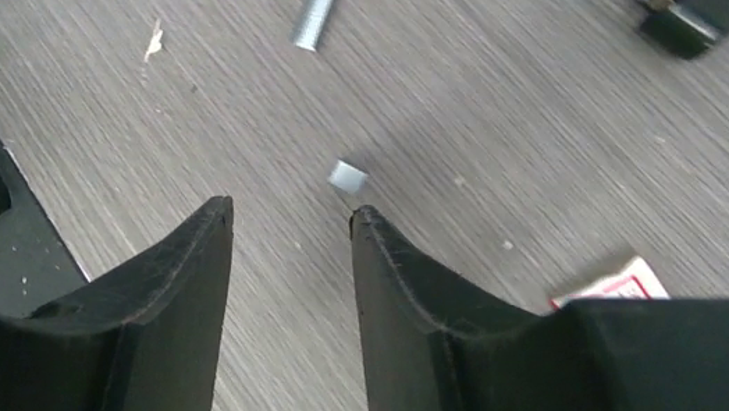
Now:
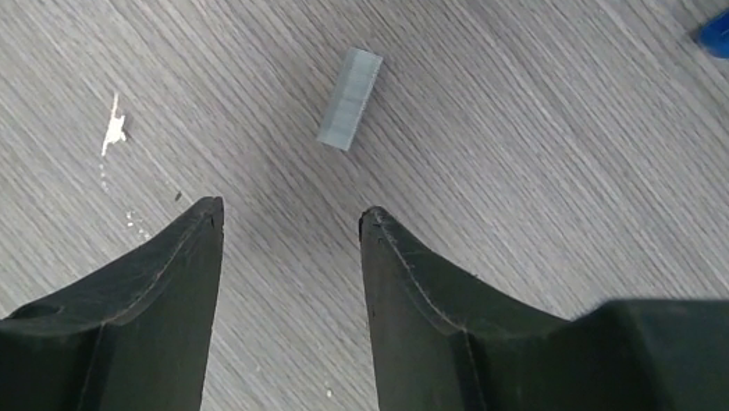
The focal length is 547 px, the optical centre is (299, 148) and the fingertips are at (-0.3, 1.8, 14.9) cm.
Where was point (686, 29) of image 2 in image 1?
out of view
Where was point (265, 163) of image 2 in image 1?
[256, 63]
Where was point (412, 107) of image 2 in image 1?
[362, 19]
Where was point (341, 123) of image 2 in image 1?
[310, 32]
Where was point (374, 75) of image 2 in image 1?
out of view
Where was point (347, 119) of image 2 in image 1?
[314, 28]
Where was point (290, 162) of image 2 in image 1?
[274, 61]
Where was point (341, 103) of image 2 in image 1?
[310, 18]
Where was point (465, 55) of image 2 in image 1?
out of view
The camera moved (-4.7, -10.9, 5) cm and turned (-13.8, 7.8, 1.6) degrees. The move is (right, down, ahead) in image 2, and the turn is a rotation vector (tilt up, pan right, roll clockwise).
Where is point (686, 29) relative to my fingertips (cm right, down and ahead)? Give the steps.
Same point in image 1: out of view, so can't triangulate
Estimated depth ≈ 18.3 cm
Right of the camera ≈ 13.1 cm
Down from the camera ≈ -4.0 cm
From the fingertips = (right, down, depth) − fingertips = (13.1, -4.0, 18.3) − (-0.3, 1.8, 14.9) = (13.4, -5.8, 3.4) cm
Would the fingertips close on that exact spot? no
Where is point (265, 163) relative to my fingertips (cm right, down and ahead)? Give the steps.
Same point in image 1: (256, 63)
Lens distortion: small
With the camera's turn undone = (256, 63) rotated by (13.8, -7.8, -1.6) degrees = (169, -81)
Parallax in y = -81 − 163 = -244 px
Pixels from centre = -81 − 148 = -229 px
Depth = (focal length × move down − pixels from centre × move ahead) ÷ parallax = (547 × (-10.9) − (-229) × 5) ÷ (-244) = (-5962.3 − (-1145)) ÷ (-244) = -4817.3 ÷ (-244) = 19.7 cm
Right of the camera = (x − centre x) × depth ÷ focal length = (265 − 299) × 19.7 ÷ 547 = -1.2 cm
Down from the camera = (y − centre y) × depth ÷ focal length = (163 − 148) × 19.7 ÷ 547 = 0.5 cm
From the fingertips = (right, down, depth) − fingertips = (-1.2, 0.5, 19.7) − (-0.3, 1.8, 14.9) = (-0.9, -1.3, 4.8) cm
Would the fingertips close on that exact spot? no
